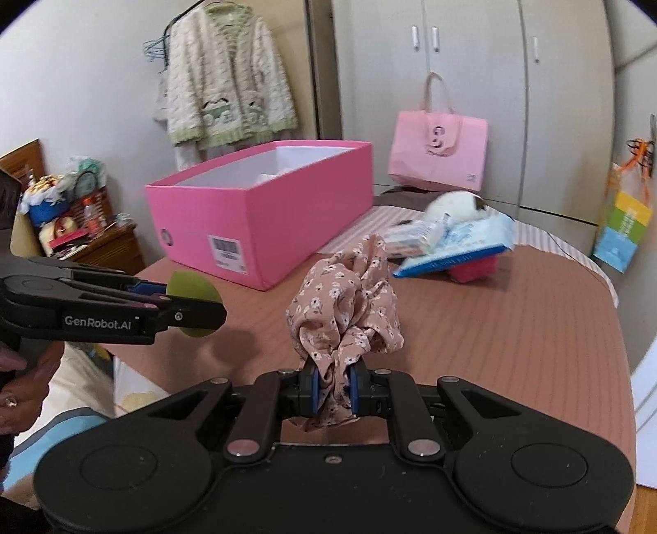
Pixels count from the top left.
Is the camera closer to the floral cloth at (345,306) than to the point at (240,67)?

Yes

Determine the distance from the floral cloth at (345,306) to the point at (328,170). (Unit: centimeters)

Roughly 26.3 cm

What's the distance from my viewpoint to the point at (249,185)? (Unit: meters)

Roughly 0.506 m

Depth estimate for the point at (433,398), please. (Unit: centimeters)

Roughly 8.8 cm

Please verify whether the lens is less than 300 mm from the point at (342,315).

Yes

